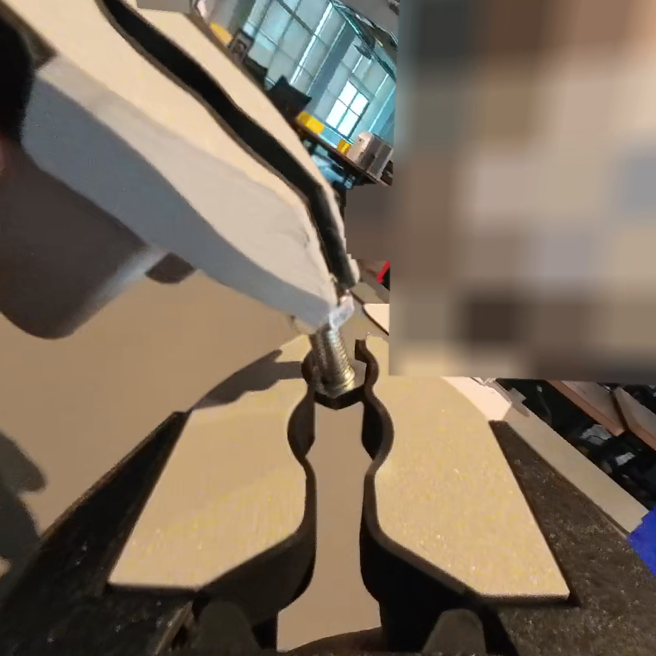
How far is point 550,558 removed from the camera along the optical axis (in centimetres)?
6.3

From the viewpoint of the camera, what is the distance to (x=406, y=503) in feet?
0.235

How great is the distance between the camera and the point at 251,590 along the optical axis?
0.214ft

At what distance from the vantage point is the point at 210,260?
0.079 meters

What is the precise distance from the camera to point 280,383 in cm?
10.3

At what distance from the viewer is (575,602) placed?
0.188 feet

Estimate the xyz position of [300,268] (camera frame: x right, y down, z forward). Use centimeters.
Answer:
(-0.5, -1.1, 8.5)

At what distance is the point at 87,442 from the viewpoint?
0.197 meters

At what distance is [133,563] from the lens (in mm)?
63

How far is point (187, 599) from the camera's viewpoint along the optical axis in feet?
0.193
